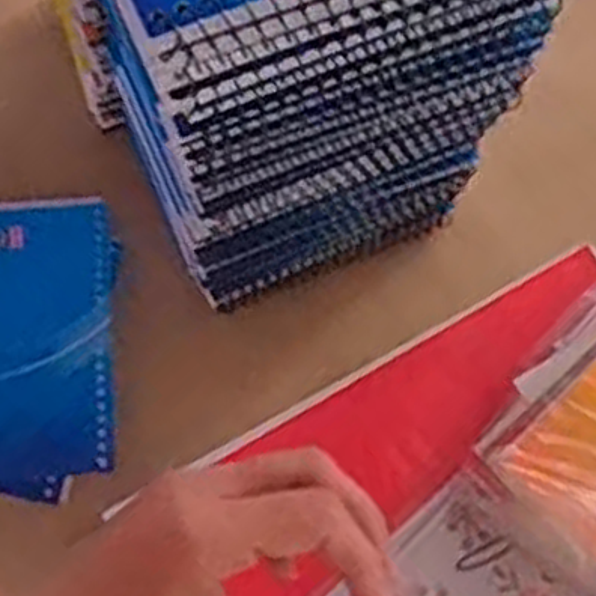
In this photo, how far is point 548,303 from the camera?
0.525m

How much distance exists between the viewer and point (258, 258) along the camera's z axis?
46.3 cm

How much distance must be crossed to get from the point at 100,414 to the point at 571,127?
0.947ft

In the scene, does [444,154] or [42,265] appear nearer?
[444,154]

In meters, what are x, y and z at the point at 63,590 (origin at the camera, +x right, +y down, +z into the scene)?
(-0.071, 0.089, 0.324)

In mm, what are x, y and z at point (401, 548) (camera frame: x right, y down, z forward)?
(46, 111, 476)

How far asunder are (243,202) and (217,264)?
0.204 ft

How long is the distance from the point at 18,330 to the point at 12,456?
0.194ft

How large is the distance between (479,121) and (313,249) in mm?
109

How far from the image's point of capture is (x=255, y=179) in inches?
14.66

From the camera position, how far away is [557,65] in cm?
56.3

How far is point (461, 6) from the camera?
30.8 cm

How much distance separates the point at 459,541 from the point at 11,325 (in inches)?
9.06

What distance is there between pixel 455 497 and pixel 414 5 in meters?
0.257

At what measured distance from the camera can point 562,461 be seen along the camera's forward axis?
1.480ft

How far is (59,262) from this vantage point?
507 millimetres

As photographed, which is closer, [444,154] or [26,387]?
[444,154]

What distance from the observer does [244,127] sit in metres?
0.326

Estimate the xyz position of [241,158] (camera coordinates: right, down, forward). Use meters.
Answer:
(-0.019, -0.047, 0.350)

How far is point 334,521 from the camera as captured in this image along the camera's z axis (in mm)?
322
